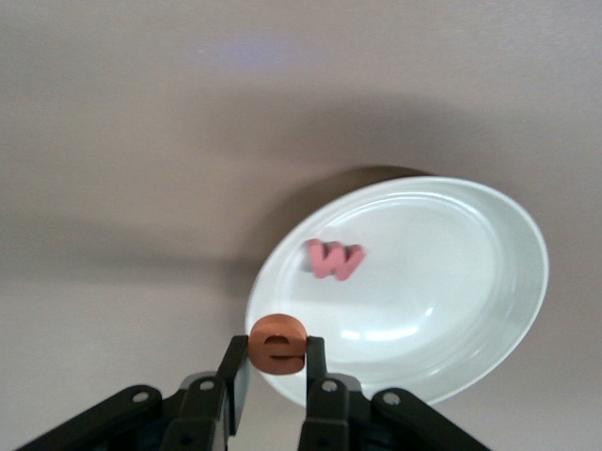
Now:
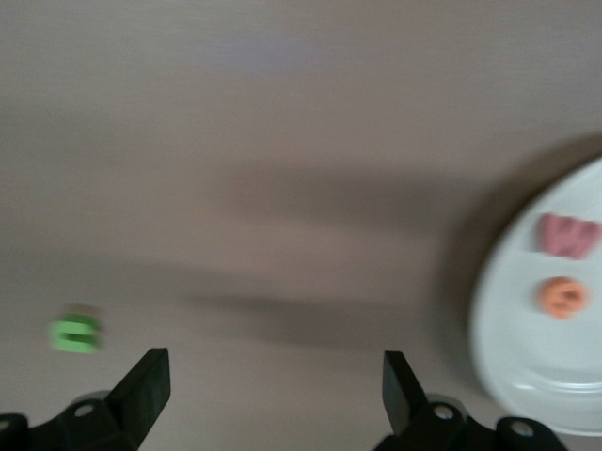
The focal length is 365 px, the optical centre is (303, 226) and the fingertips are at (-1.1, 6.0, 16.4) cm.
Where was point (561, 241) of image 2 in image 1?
[326, 263]
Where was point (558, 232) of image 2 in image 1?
[323, 256]
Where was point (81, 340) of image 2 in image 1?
out of view
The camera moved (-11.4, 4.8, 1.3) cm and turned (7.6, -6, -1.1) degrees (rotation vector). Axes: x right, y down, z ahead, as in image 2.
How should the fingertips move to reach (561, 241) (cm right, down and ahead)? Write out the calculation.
In image 1: (326, 263)
Lens distortion: small
Without the rotation = (326, 263) rotated by (-7.6, 6, 1.1) degrees = (365, 315)
Parallax in x = 365 - 561 = -196 px
Pixels from centre = 365 - 303 = 62 px
Depth = (focal length * move right - pixels from centre * move ahead) / parallax = (365 * (-11.4) - 62 * 1.3) / (-196) = (-4161 - 80.6) / (-196) = -4241.6 / (-196) = 21.6 cm
Right of the camera ~ 15.4 cm
Down from the camera ~ 0.8 cm
Offset = (right, down, depth) - fingertips = (15.4, 0.8, 21.6) - (-1.1, 6.0, 16.4) = (16.5, -5.2, 5.2) cm
Is that point where the fingertips would close? no
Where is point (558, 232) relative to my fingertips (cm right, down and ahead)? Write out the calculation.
In image 1: (323, 256)
Lens distortion: small
Without the rotation = (323, 256) rotated by (-7.6, 6, 1.1) degrees = (361, 307)
Parallax in x = 361 - 558 = -197 px
Pixels from centre = 361 - 303 = 58 px
Depth = (focal length * move right - pixels from centre * move ahead) / parallax = (365 * (-11.4) - 58 * 1.3) / (-197) = (-4161 - 75.4) / (-197) = -4236.4 / (-197) = 21.5 cm
Right of the camera ~ 15.2 cm
Down from the camera ~ 0.3 cm
Offset = (right, down, depth) - fingertips = (15.2, 0.3, 21.5) - (-1.1, 6.0, 16.4) = (16.3, -5.7, 5.1) cm
Is that point where the fingertips would close? no
